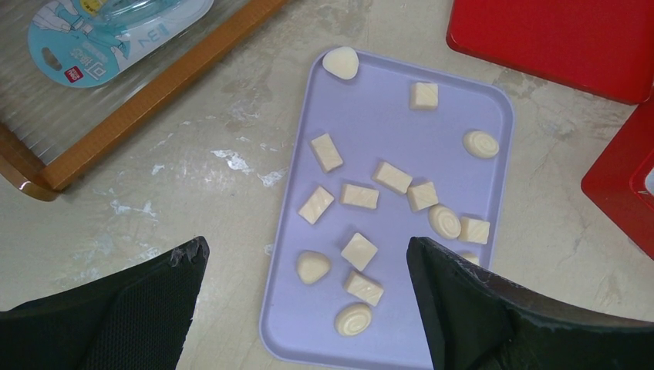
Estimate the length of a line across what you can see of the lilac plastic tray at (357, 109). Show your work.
Actual size ≈ 22.0 cm
Edge pixels: (284, 197), (495, 239)
Size in the image = sqrt((495 - 284)^2 + (239 - 197)^2) = 215 px
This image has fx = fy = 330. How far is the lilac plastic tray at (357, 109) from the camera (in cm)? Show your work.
Distance = focal length * actual size / size in the image = 330 * 22.0 / 215 = 33.8 cm
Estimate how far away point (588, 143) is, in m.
0.372
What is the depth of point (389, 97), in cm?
33.8
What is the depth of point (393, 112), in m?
0.338
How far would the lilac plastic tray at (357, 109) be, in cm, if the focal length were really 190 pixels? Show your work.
Distance = focal length * actual size / size in the image = 190 * 22.0 / 215 = 19.4 cm
